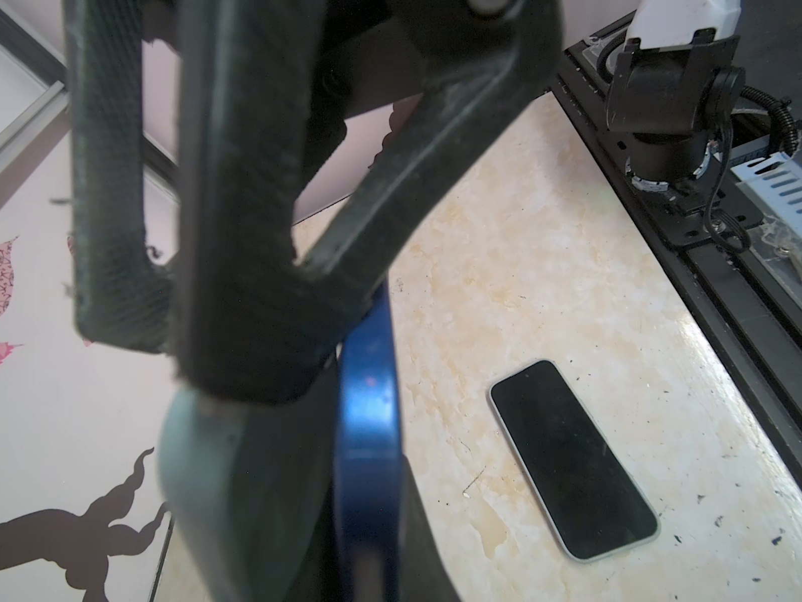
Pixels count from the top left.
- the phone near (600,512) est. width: 7.2 cm
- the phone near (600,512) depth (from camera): 27.1 cm
